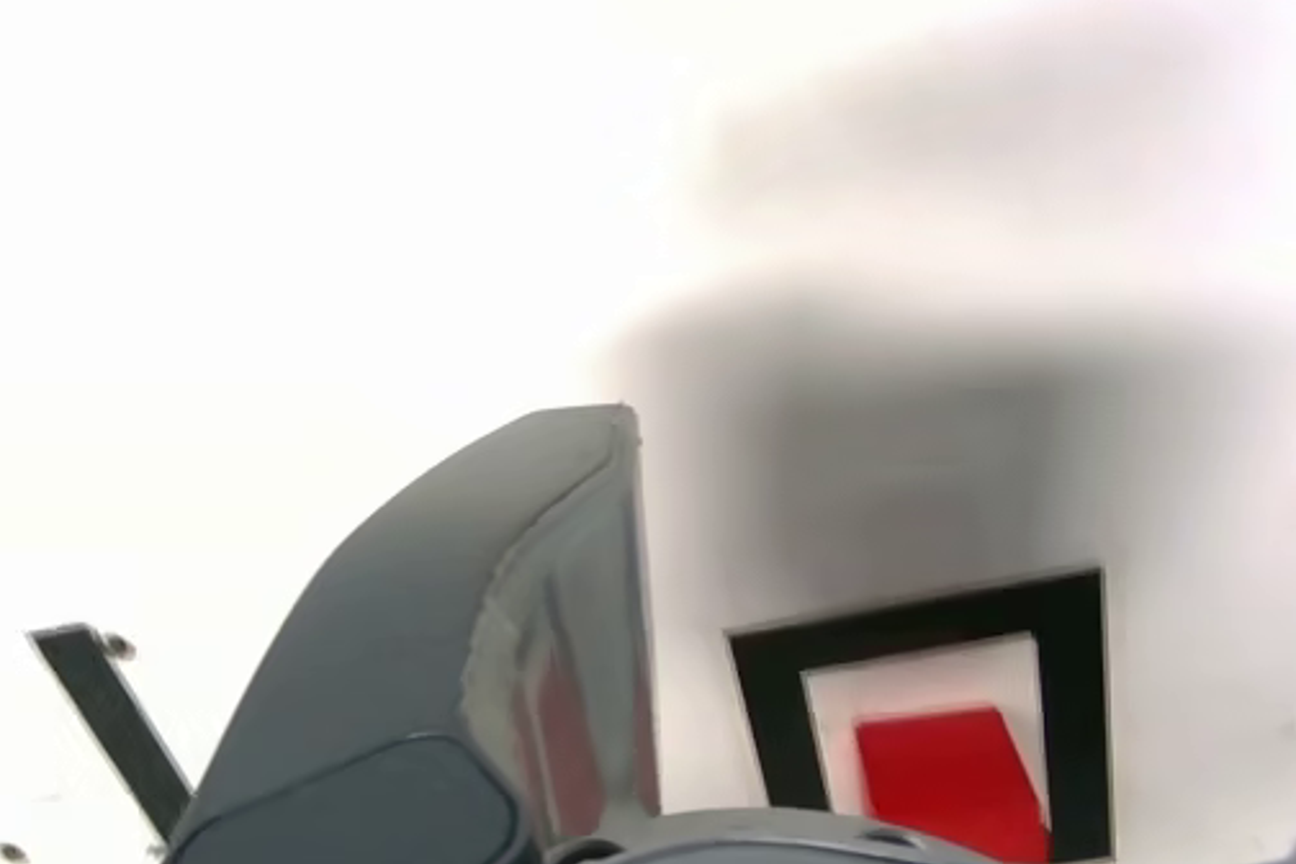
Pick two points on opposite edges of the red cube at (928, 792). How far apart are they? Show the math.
Actual size ~ 4.1 cm
Opposite edges: (863, 799), (1032, 783)
Apparent size = sqrt((1032 - 863)**2 + (799 - 783)**2) = 170 px
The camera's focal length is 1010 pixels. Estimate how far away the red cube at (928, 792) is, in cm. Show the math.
Distance from the camera = focal length * actual size / apparent size = 1010 * 4.1 / 170 = 24.4 cm
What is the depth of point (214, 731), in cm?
29.4
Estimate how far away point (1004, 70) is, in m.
0.201
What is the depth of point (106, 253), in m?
0.228
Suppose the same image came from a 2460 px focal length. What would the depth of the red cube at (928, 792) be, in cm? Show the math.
Distance from the camera = focal length * actual size / apparent size = 2460 * 4.1 / 170 = 59.3 cm
